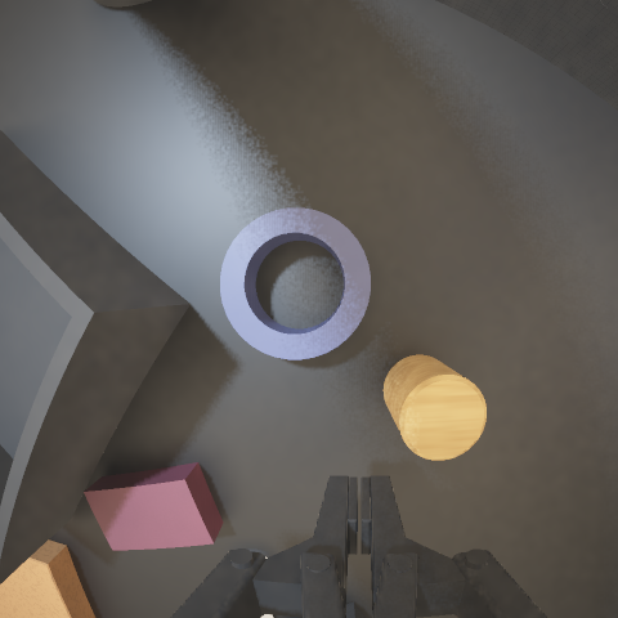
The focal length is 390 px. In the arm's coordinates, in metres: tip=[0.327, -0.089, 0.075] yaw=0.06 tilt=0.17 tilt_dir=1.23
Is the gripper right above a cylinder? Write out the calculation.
Cylinder: at (434, 407)
Spot straight below the gripper: (351, 436)
Error right in the picture: about 0.021 m
Error up in the picture: about 0.023 m
Picture right, in the arm's axes = (cos(yaw), sin(yaw)) = (cos(0.06), sin(0.06)) = (0.998, 0.060)
Picture up, in the arm's axes = (-sin(yaw), cos(yaw)) = (-0.060, 0.998)
Move = error right * picture right + error up * picture up = 0.021 * (0.998, 0.060) + 0.023 * (-0.060, 0.998) = (0.020, 0.024) m
Target = tip + move = (0.327, -0.089) + (0.020, 0.024) = (0.347, -0.065) m
Distance to move = sqrt(0.020^2 + 0.024^2) = 0.031 m
Lined up (within 0.02 m)? 0.031 >= 0.02, so no
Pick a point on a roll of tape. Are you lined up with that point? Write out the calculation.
Roll of tape: at (249, 265)
Spot straight below the gripper: (351, 436)
Error right in the picture: about -0.034 m
Error up in the picture: about 0.063 m
Picture right, in the arm's axes = (cos(yaw), sin(yaw)) = (cos(0.06), sin(0.06)) = (0.998, 0.060)
Picture up, in the arm's axes = (-sin(yaw), cos(yaw)) = (-0.060, 0.998)
Move = error right * picture right + error up * picture up = -0.034 * (0.998, 0.060) + 0.063 * (-0.060, 0.998) = (-0.038, 0.061) m
Target = tip + move = (0.327, -0.089) + (-0.038, 0.061) = (0.289, -0.028) m
Distance to move = sqrt((-0.038)^2 + 0.061^2) = 0.072 m
Lined up (within 0.02 m)? 0.072 >= 0.02, so no
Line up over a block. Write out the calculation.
Block: at (156, 509)
Spot straight below the gripper: (351, 436)
Error right in the picture: about -0.077 m
Error up in the picture: about -0.027 m
Picture right, in the arm's axes = (cos(yaw), sin(yaw)) = (cos(0.06), sin(0.06)) = (0.998, 0.060)
Picture up, in the arm's axes = (-sin(yaw), cos(yaw)) = (-0.060, 0.998)
Move = error right * picture right + error up * picture up = -0.077 * (0.998, 0.060) + (-0.027) * (-0.060, 0.998) = (-0.075, -0.032) m
Target = tip + move = (0.327, -0.089) + (-0.075, -0.032) = (0.252, -0.121) m
Distance to move = sqrt((-0.075)^2 + (-0.032)^2) = 0.082 m
Lined up before the move (within 0.02 m)? 0.082 >= 0.02, so no
